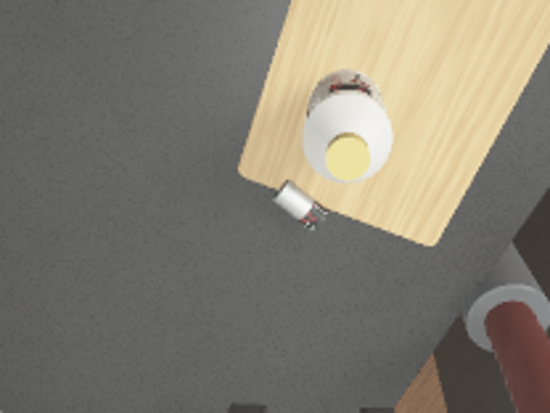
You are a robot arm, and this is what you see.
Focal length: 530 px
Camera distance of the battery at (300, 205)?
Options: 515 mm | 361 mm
515 mm
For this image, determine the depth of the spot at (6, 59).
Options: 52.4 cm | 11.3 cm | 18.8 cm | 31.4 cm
52.4 cm
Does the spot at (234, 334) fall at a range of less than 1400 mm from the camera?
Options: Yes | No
Yes
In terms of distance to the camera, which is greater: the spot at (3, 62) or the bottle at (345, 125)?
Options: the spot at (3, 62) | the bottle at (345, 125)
the spot at (3, 62)
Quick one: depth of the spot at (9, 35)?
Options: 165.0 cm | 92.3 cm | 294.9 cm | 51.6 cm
51.6 cm
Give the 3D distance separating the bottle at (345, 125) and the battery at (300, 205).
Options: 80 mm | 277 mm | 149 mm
149 mm
